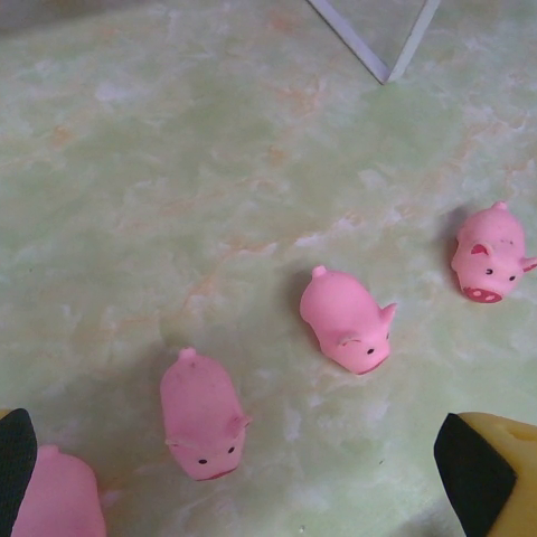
(1) With pixel x increasing to the right, is the corner pig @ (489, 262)'s x-coordinate minus the image centre's x negative or positive?
Solution: positive
(2) If the toy were moved farther out on its current side of the gripper, which way would it go in the image, left or right?
Solution: right
(3) If the frame were rotated by one half-turn, where would the toy sit relative to the corner pig, right or left?
Solution: right
